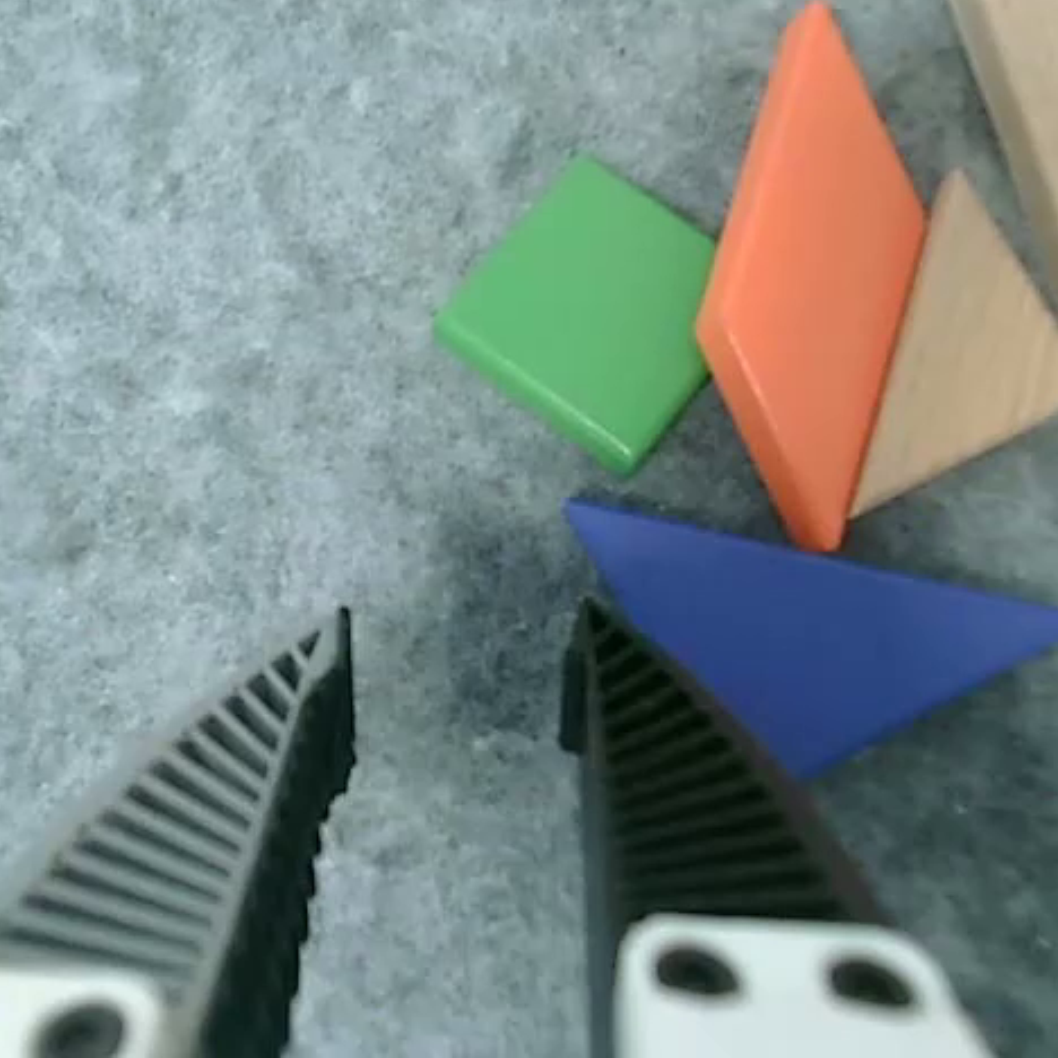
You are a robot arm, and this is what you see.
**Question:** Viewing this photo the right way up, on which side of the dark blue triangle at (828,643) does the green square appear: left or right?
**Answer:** left

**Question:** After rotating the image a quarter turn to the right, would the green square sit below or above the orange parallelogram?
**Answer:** above

